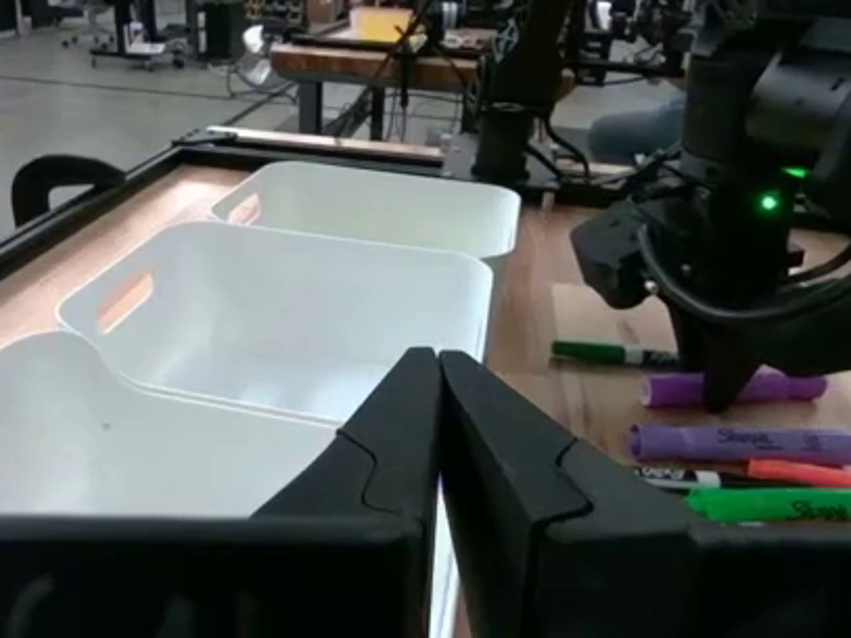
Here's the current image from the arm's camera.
[request] Which direction, right or left, do you sweep the red marker at (766, 469) to get it farther from the gripper, as the camera sees it?
[a] left [b] right
[reply] [b] right
[request] Would turning the camera left reduce the error in centring the green marker at (728, 505)?
[a] no [b] yes
[reply] [a] no
[request] Which word, left or right, makes 'the green marker at (728, 505) is not to the ___ of the gripper' true from the camera's view?
[a] left [b] right
[reply] [a] left
